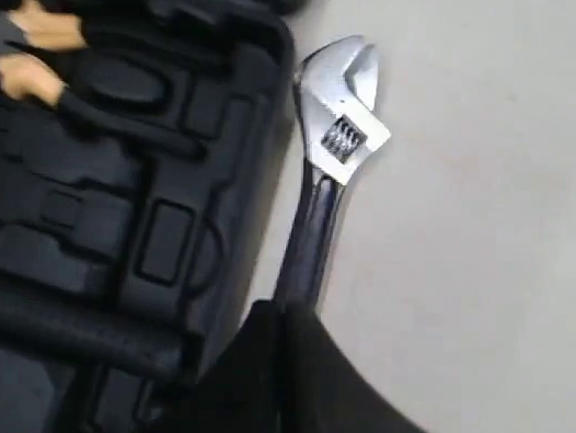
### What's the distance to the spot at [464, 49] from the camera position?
It's roughly 0.265 m from the lens.

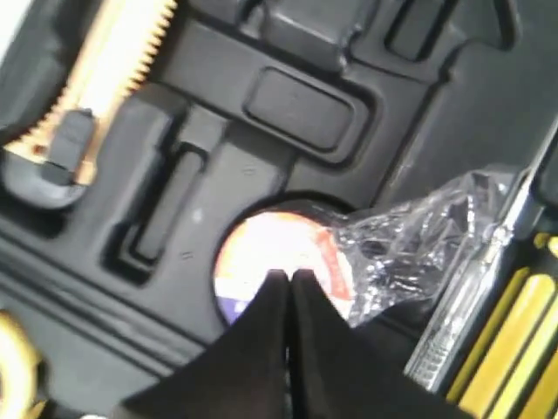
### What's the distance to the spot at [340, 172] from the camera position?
It's roughly 0.157 m from the lens.

